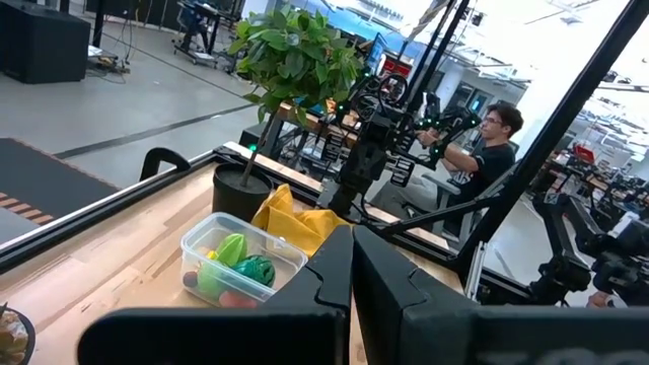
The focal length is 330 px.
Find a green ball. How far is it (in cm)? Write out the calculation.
Position in the image: (256, 268)
Opposite edges: (242, 260), (274, 275)
Span in pixels = √((274 − 242)² + (275 − 260)²) = 35 px
True span ≈ 5.5 cm
Distance = focal length × true span / span in pixels = 330 × 5.5 / 35 = 51.9 cm
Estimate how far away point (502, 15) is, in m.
3.92
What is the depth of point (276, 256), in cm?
55.1
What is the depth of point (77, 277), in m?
0.43
